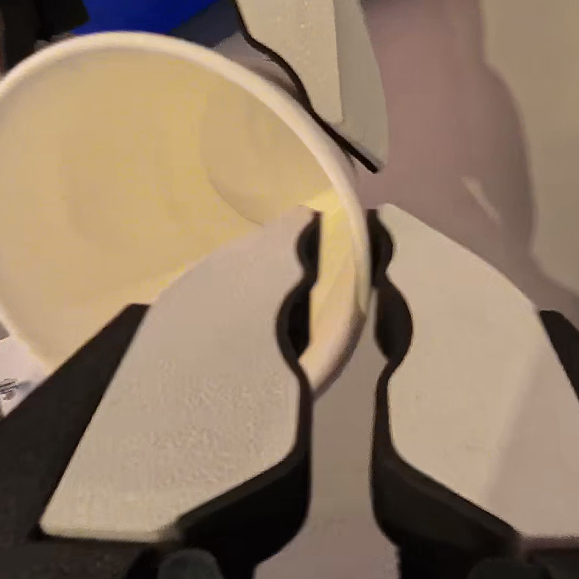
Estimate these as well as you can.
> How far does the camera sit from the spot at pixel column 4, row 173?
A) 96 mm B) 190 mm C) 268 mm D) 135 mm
D
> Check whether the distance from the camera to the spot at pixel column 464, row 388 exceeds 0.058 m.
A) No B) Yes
B
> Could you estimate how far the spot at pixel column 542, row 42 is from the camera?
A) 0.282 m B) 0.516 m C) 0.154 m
A
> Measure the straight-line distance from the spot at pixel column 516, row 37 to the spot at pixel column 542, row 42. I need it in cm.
1.4 cm
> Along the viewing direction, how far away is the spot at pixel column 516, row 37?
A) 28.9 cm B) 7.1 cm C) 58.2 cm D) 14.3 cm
A
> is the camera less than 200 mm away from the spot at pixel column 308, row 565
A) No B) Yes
A
